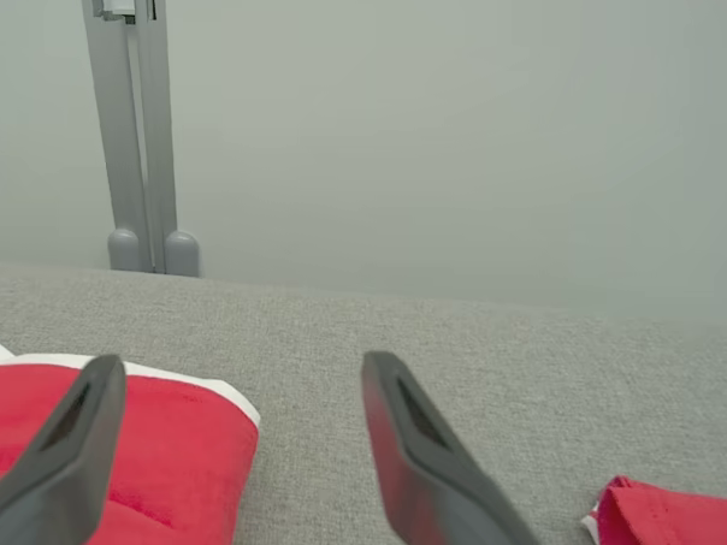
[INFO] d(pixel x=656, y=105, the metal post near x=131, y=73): 49.8cm
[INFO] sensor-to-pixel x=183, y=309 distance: 35.4cm
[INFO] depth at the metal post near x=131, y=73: 58.9cm
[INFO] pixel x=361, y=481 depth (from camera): 26.0cm
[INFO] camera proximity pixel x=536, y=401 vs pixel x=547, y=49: Pixel x=536, y=401
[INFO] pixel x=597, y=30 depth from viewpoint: 59.4cm
